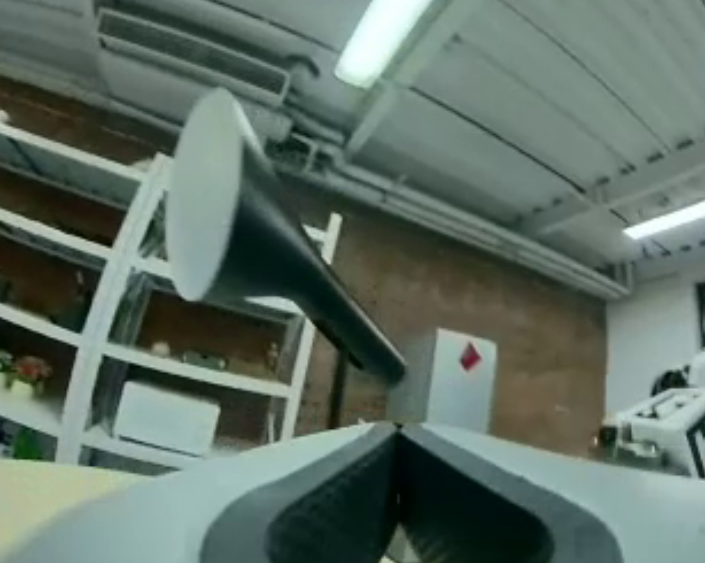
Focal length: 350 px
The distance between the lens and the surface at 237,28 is 169.7 centimetres.
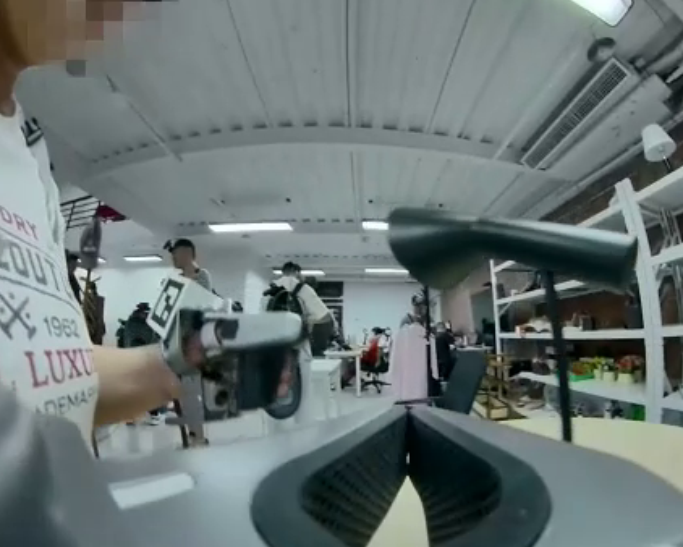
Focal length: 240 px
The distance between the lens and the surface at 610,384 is 95.4 centimetres.
